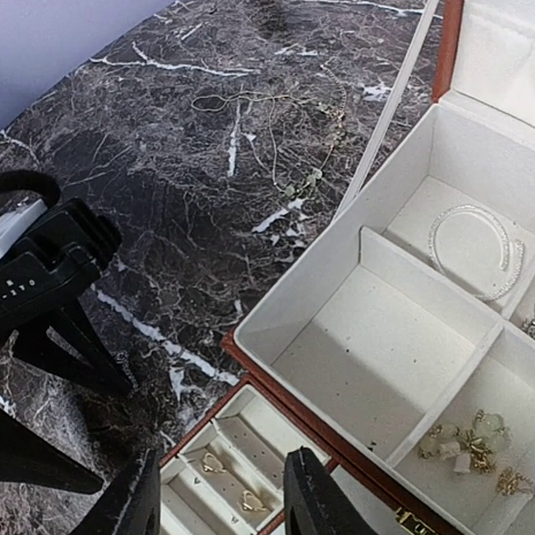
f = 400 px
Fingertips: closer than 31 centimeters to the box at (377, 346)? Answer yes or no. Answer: yes
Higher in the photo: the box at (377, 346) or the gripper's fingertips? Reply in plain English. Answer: The box at (377, 346) is higher in the photo.
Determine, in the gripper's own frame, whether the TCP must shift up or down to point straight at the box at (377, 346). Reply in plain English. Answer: Shift down.
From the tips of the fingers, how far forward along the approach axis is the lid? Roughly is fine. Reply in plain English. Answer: Approx. 10 centimeters.
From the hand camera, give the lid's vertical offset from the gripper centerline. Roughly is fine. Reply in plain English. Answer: A correction of 13 centimeters up.
